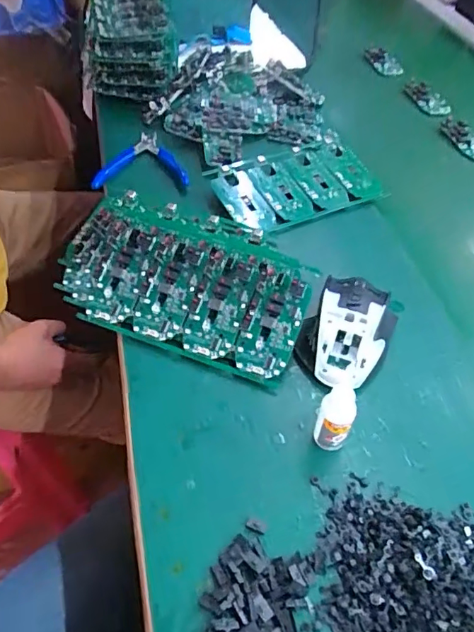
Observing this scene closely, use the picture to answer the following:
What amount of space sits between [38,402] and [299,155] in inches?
18.18

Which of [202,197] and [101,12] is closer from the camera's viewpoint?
[202,197]

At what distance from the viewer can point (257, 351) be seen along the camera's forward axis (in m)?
0.413

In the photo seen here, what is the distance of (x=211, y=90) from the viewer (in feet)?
2.184

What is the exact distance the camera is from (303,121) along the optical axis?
2.224ft

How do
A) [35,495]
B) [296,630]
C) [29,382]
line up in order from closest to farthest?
1. [296,630]
2. [29,382]
3. [35,495]

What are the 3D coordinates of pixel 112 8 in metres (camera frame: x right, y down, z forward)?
(-0.169, -0.419, 0.683)

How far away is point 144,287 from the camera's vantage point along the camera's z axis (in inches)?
17.58

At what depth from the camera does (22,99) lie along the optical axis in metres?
1.156

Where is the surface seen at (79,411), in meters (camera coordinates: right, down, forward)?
(-0.219, 0.133, 0.700)

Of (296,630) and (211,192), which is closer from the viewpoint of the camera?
(296,630)

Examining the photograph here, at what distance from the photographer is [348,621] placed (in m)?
0.296

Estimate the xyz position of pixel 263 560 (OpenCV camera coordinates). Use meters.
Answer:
(0.017, 0.153, 0.314)

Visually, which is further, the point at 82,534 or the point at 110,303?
the point at 82,534

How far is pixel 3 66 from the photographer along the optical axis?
1083mm

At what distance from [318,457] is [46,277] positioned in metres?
0.661

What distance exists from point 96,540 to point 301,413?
0.282m

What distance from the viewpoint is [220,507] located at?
0.347 m

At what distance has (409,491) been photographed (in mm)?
357

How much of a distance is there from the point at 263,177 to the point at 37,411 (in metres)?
0.425

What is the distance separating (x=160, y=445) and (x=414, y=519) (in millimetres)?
184

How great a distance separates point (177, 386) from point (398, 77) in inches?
27.15

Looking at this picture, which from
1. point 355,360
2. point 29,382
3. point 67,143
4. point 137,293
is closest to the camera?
point 355,360
